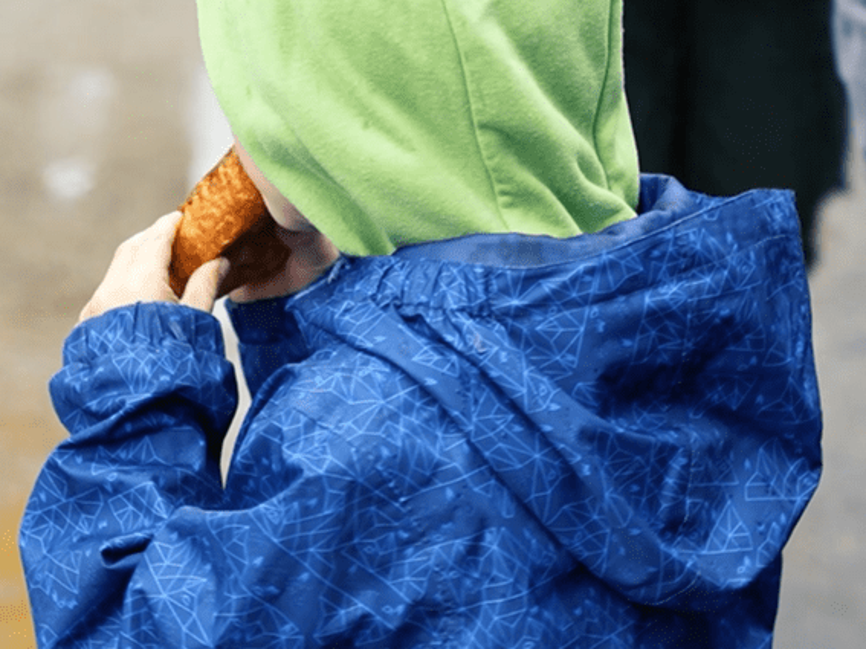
Is point 180,260 more remote from the camera than point 365,90? yep
Looking at this photo, what's the depth of the jacket hood near 617,382? Round it. Reply in plain English. 0.99 m or so.
Quick sanity check: point 729,399 more than 0.5 m out from the camera? yep
What's the z-distance of the baked pastry from the camera? Round it. Reply in plain English. It's about 1.12 m away.
